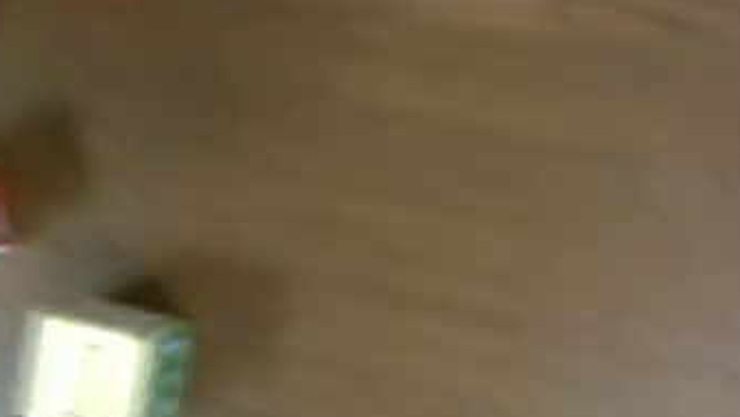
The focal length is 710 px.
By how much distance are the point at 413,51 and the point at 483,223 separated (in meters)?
0.051

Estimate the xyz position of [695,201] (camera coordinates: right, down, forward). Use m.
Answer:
(0.079, -0.002, 0.193)

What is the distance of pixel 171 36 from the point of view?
0.205m

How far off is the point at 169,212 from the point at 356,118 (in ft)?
0.199

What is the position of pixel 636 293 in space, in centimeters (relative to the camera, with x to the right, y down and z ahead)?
(6.6, 2.2, 19.3)

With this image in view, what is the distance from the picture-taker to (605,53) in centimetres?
19.6

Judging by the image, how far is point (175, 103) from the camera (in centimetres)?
20.4

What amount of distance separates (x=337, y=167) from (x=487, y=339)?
0.200 feet

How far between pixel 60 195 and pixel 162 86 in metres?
0.046

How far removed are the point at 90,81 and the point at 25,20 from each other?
31 mm

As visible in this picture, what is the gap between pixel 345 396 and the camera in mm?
196

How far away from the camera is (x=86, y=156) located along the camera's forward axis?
8.06 inches

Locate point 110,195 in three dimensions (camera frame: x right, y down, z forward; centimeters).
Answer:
(-7.8, -0.4, 20.4)

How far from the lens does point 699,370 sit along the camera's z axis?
0.627 feet

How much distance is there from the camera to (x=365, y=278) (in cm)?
19.7

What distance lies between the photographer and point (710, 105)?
0.636ft

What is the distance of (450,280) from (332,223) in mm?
35

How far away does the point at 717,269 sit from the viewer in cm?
19.2
